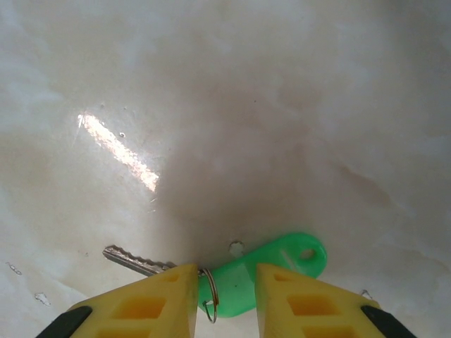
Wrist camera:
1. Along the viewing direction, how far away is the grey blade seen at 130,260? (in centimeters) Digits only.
10.0
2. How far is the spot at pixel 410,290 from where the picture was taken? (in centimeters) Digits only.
9.9
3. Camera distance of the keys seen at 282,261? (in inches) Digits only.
3.6
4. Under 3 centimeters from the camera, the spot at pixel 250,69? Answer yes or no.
no
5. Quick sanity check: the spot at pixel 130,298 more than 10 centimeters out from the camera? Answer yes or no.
no
